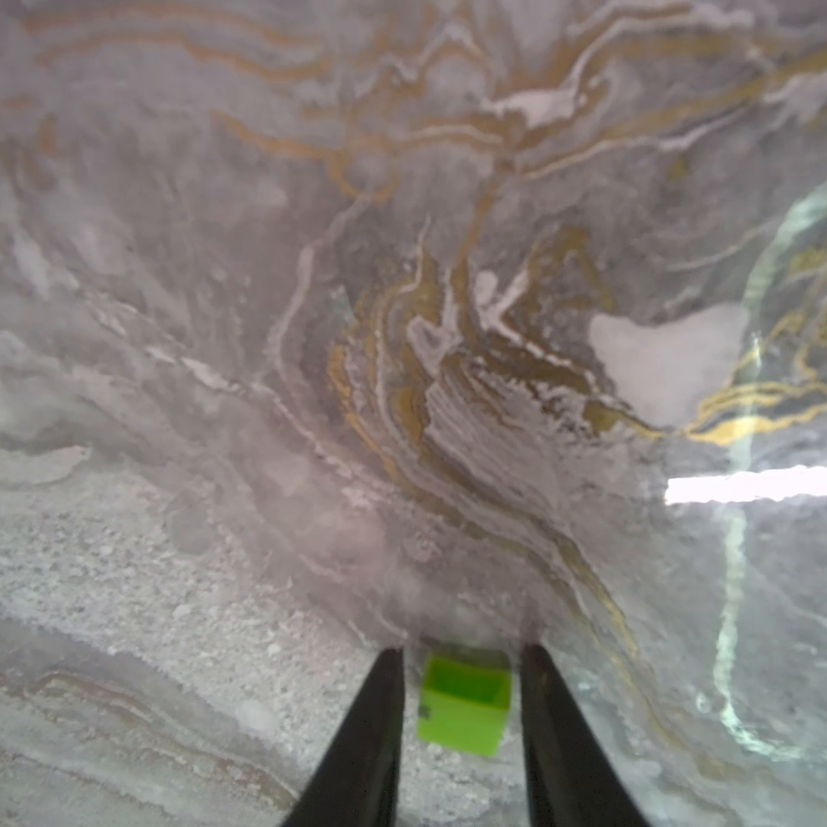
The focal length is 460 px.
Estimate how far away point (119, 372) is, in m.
0.081
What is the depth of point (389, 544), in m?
0.089
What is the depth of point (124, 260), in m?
0.073
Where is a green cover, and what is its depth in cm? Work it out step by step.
Position in the image: (465, 705)
Endpoints: (421, 696), (508, 714)
Apparent size = √((508 - 421)² + (714 - 696)²) = 89 px
Real size ≈ 1.8 cm
Depth = focal length · real size / apparent size = 460 · 1.8 / 89 = 9.3 cm
